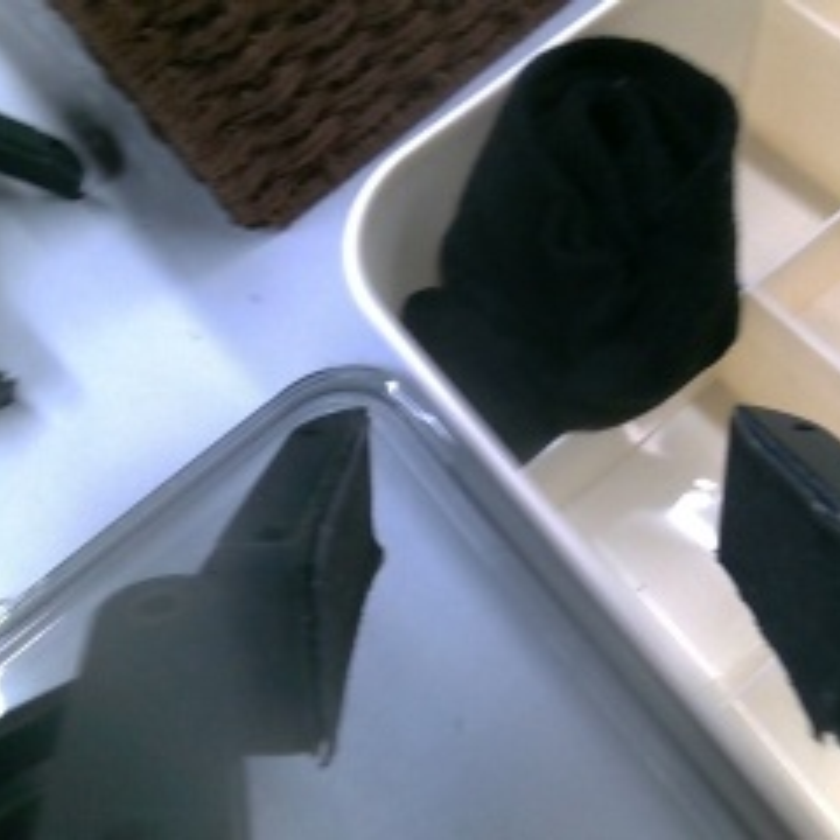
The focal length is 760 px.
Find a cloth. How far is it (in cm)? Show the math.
Pixel: (579, 316)
Opposite edges: (468, 193), (737, 327)
Span in the image = √((737 − 468)² + (327 − 193)²) = 301 px
Actual span ≈ 6.1 cm
Depth = focal length × actual span / span in the image = 760 × 6.1 / 301 = 15.4 cm
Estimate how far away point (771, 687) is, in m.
0.18
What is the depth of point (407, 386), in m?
0.22
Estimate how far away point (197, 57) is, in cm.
18.7
